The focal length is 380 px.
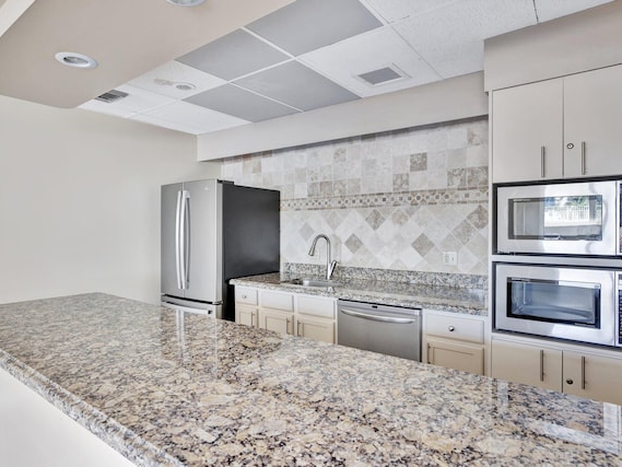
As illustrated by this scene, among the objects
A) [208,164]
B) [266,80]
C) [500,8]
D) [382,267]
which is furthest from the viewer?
[208,164]

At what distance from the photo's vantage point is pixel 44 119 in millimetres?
3090

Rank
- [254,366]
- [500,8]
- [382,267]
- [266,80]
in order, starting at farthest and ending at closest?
1. [382,267]
2. [266,80]
3. [500,8]
4. [254,366]

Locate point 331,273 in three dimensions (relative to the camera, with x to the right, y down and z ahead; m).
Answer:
(0.19, 0.37, 3.50)

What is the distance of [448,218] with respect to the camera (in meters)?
2.98

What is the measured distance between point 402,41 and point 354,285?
176 centimetres

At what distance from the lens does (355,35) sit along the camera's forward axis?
2.12 metres

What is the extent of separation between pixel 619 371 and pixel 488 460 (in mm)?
1760

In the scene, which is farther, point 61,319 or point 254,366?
point 61,319

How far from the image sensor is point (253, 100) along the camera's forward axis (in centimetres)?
316

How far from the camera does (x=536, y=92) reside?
2092mm

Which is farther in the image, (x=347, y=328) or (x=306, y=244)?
(x=306, y=244)

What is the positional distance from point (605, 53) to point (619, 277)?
3.60ft

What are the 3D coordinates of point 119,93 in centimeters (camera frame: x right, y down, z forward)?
(-149, -109, 297)

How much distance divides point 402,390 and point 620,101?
1.90 meters

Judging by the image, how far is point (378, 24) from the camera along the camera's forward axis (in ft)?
6.63

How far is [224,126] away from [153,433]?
143 inches

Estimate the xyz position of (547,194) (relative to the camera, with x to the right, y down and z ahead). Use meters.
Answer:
(1.25, -0.21, 2.06)

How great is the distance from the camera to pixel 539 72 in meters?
2.08

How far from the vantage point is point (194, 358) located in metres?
1.10

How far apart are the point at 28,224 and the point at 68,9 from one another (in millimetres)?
2223

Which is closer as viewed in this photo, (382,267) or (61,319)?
(61,319)

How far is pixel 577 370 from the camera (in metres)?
1.96
